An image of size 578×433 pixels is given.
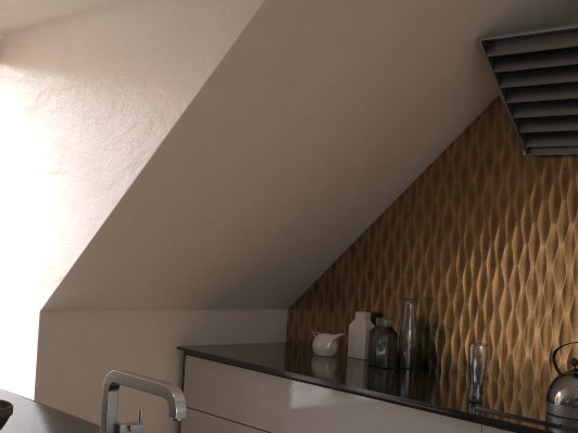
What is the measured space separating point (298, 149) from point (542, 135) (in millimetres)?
858

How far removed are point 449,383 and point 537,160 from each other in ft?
2.84

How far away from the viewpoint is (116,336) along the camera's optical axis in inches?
151

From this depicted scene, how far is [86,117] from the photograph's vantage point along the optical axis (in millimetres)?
3439

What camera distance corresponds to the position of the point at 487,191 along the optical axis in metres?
3.66

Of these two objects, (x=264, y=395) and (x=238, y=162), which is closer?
(x=238, y=162)

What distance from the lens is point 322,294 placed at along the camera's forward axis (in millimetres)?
4292

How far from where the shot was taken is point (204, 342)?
414cm

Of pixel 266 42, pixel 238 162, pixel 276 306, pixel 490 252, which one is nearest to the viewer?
pixel 266 42

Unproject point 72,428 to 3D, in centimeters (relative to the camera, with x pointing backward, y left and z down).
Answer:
(-239, 54, 53)

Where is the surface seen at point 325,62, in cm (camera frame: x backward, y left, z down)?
(-306, -12, -49)

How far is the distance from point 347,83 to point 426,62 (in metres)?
0.30

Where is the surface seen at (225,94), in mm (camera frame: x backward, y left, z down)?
(-2998, 199, -380)

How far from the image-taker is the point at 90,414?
3.78 m

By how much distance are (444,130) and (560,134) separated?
49cm

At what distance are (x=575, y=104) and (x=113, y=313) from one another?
1917 millimetres

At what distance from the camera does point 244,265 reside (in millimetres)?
3952

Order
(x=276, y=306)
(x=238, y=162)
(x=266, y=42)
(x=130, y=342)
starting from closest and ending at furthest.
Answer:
1. (x=266, y=42)
2. (x=238, y=162)
3. (x=130, y=342)
4. (x=276, y=306)

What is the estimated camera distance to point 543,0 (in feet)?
10.7

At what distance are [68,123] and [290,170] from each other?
839 millimetres

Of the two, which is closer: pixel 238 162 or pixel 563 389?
pixel 563 389

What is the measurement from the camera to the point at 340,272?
13.8 ft

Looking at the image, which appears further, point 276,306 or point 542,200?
point 276,306
